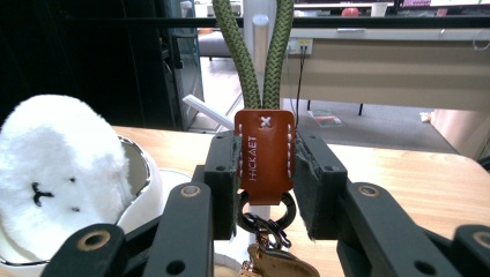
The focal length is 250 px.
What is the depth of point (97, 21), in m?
1.164
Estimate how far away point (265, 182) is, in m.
0.097
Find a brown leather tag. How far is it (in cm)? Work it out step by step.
Pixel: (264, 126)
Edges: (265, 110), (265, 204)
Size in the image = 204 - 110 = 94 px
True size: about 3.7 cm
Depth = focal length * true size / size in the image = 250 * 3.7 / 94 = 9.8 cm
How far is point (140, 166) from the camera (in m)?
0.228
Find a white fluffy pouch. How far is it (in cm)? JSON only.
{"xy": [65, 189], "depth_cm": 20.3}
